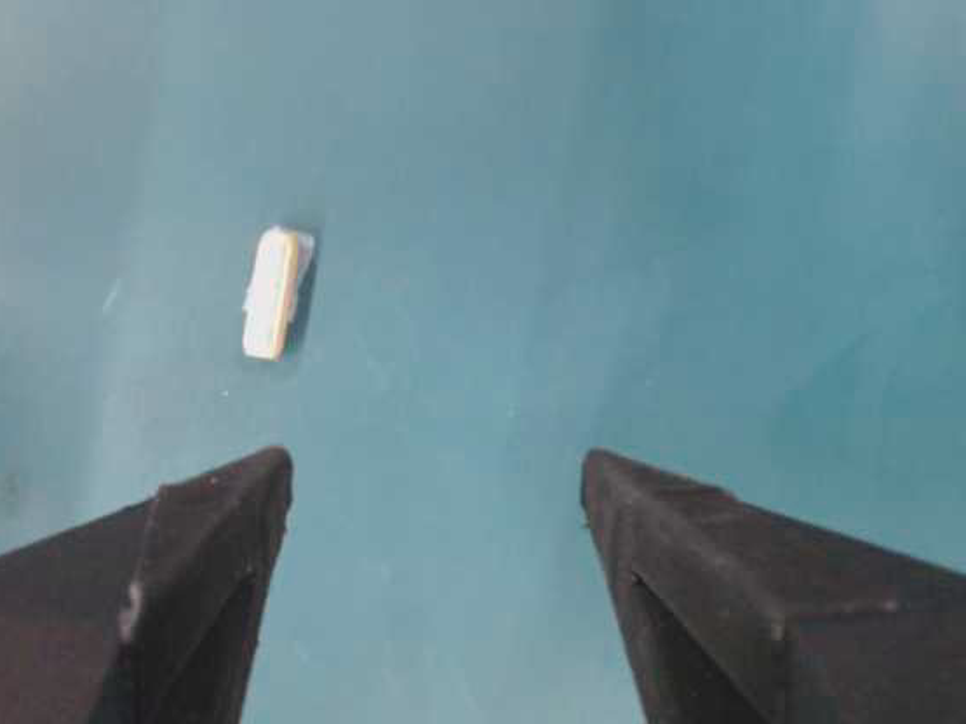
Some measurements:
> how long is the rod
Tip to tip, the rod measures about 2.5 cm.
